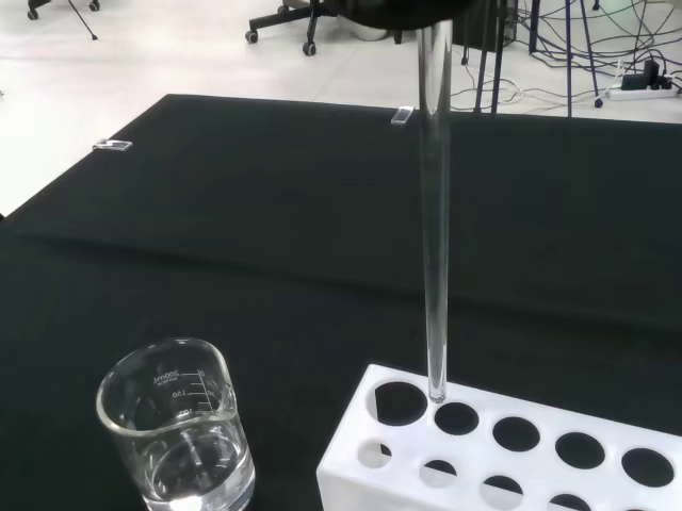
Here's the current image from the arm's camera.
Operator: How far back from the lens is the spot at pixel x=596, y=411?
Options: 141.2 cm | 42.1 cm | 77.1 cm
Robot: 42.1 cm
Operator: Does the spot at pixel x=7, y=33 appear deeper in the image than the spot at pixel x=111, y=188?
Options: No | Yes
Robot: Yes
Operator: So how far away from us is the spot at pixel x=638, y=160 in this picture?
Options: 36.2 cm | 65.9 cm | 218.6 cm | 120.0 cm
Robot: 65.9 cm
